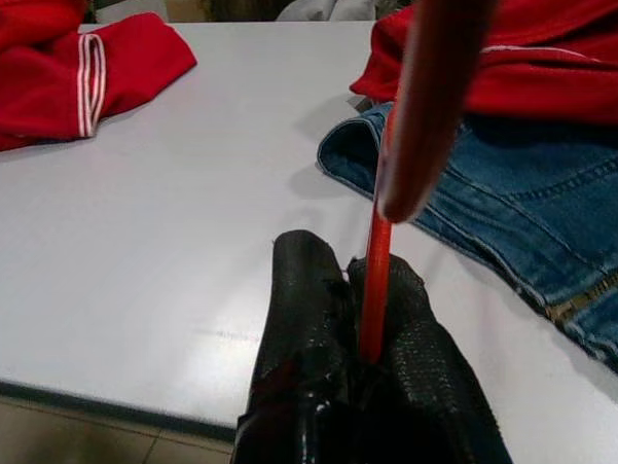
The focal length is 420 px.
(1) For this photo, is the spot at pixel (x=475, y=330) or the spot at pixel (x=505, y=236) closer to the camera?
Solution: the spot at pixel (x=475, y=330)
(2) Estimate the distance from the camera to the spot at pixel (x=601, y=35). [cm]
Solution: 24.7 centimeters
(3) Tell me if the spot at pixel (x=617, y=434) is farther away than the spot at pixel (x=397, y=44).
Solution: no
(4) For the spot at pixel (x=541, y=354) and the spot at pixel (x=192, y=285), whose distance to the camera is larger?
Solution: the spot at pixel (x=192, y=285)
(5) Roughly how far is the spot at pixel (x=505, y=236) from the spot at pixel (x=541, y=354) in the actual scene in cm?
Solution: 6.7 centimeters
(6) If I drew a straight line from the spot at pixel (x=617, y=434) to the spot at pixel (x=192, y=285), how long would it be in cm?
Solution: 19.2 centimeters
